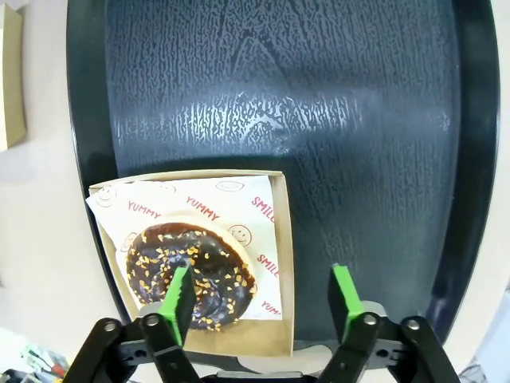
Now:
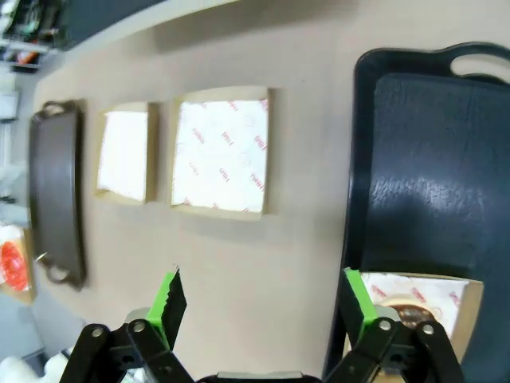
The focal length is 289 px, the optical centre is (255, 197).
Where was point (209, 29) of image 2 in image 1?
out of view
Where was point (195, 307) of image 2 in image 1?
[15, 267]
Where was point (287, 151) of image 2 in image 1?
[34, 61]
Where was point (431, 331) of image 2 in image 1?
on the gripper
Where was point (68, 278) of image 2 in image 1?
out of view
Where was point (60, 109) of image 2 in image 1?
out of view
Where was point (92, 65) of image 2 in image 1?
out of view
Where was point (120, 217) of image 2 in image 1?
out of view
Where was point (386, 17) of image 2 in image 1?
out of view
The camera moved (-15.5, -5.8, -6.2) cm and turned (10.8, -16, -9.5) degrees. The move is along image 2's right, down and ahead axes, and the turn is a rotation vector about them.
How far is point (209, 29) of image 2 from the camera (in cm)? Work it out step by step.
Same point in image 1: out of view, so can't triangulate
Estimated depth: about 34.5 cm
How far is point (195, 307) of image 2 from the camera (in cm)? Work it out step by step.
Same point in image 1: (15, 267)
Lens distortion: too large to triangulate
Estimated depth: about 39.7 cm
